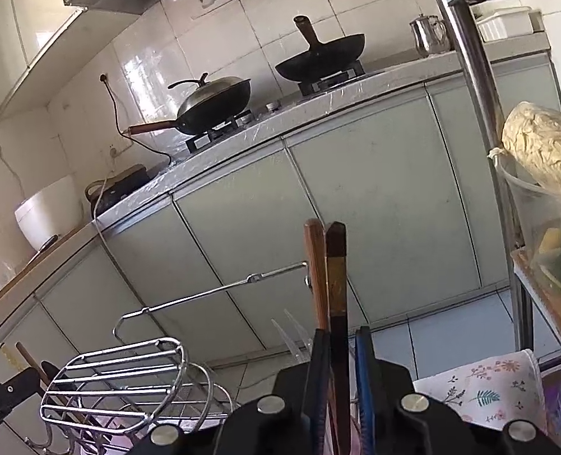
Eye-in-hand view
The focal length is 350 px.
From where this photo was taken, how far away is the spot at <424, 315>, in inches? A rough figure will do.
41 in
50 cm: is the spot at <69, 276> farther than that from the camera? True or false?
true
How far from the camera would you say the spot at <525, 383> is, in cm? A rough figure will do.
25 cm
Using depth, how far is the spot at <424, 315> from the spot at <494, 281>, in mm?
261 mm
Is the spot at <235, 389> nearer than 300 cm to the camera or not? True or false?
true
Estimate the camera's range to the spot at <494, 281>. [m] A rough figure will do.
0.92 m
